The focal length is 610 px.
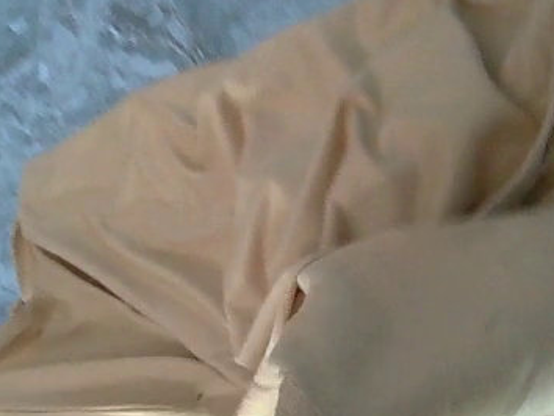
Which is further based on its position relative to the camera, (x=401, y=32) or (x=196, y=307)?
(x=196, y=307)

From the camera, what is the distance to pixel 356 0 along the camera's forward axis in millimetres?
319

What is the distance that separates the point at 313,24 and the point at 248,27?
0.060 meters

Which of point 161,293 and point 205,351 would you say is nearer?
point 205,351

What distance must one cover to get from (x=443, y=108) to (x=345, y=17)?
99 mm

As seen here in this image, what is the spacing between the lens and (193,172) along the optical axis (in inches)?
15.65

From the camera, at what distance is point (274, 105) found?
341 mm

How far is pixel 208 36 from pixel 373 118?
0.549 feet

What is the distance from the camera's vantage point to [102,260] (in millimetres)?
441

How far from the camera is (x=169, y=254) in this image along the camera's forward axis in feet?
1.333

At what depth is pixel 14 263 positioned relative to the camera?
20.97 inches

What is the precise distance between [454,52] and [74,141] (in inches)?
13.16

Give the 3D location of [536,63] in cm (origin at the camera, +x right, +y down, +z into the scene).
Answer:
(10.0, -5.6, 23.7)

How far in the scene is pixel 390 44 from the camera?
0.289 m

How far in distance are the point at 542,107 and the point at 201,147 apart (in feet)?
0.704

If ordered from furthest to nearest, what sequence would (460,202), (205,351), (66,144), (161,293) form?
(66,144), (161,293), (205,351), (460,202)

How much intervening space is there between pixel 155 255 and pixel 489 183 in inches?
9.52

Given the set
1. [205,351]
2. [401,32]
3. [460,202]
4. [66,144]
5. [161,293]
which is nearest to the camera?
[460,202]

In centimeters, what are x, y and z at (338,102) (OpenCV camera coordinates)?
(2.9, -4.8, 28.5)

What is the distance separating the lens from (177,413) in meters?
0.346

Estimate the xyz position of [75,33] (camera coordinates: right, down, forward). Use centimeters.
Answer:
(-16.2, -14.0, 50.8)

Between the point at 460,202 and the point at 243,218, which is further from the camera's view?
the point at 243,218

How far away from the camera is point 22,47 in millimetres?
568
